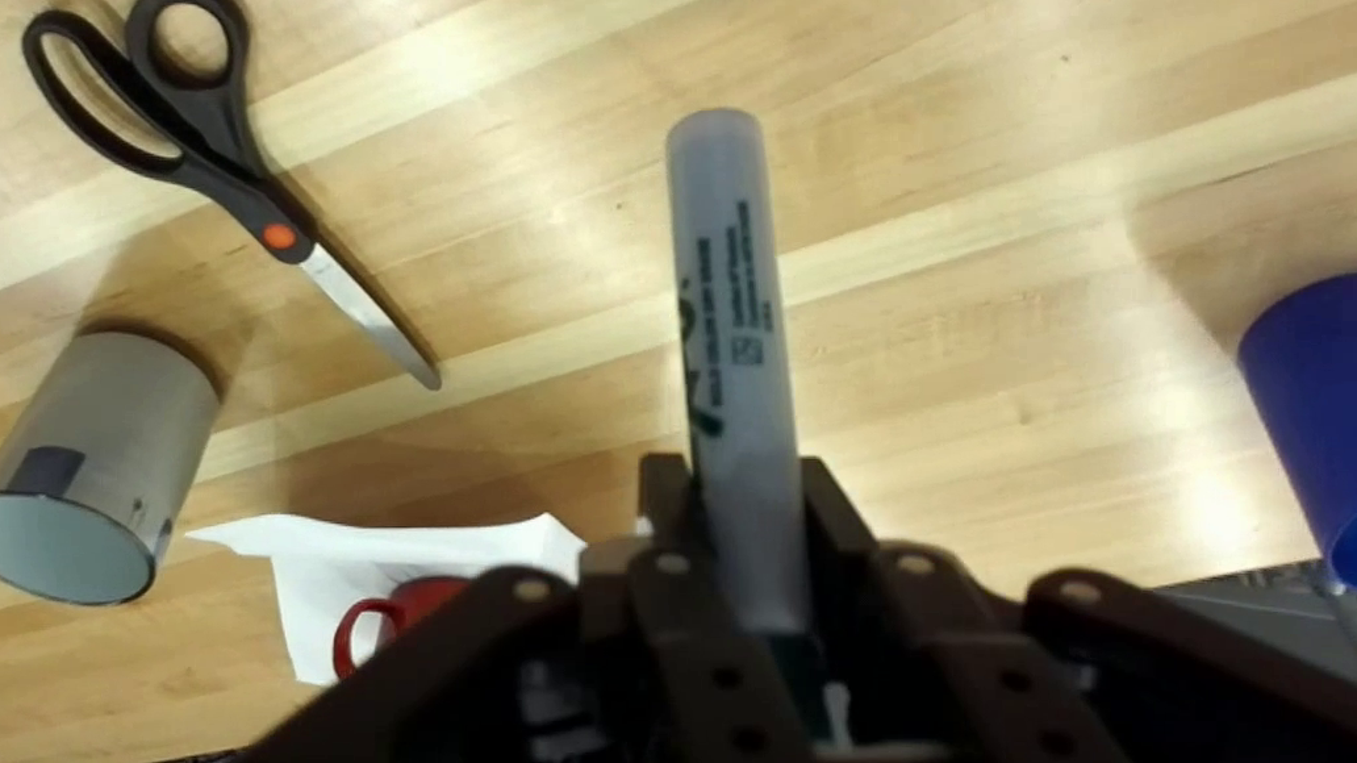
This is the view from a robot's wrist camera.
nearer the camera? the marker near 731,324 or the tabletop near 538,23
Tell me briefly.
The marker sits closer.

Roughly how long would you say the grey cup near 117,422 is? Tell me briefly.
Roughly 11 centimeters at its longest.

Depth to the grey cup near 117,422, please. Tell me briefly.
I'd say 37 centimeters.

